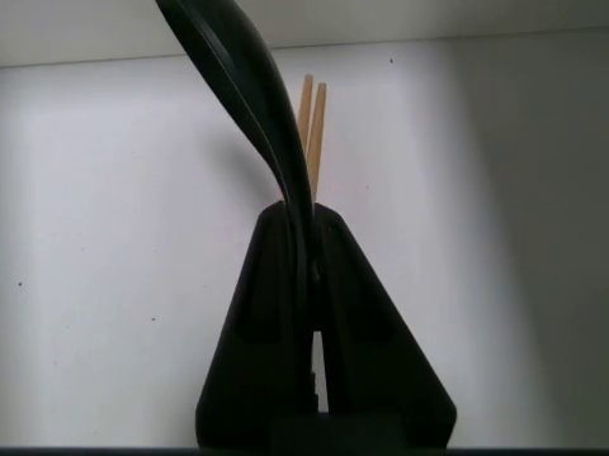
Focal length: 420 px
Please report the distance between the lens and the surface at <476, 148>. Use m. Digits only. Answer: 0.214
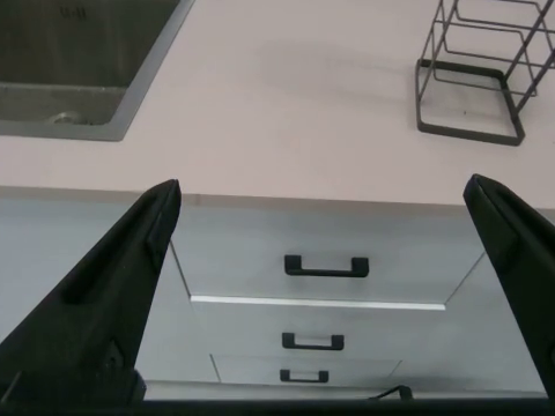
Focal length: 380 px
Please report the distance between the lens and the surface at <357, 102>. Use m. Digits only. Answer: 0.454
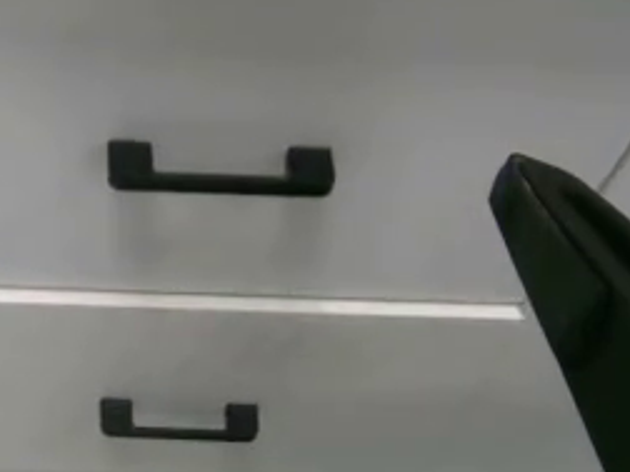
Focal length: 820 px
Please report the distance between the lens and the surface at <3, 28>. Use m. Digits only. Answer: 0.299
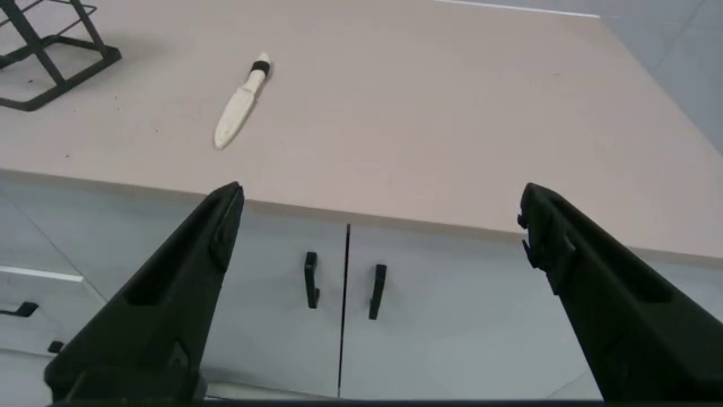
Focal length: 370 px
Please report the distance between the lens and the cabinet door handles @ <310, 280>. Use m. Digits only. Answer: 0.442
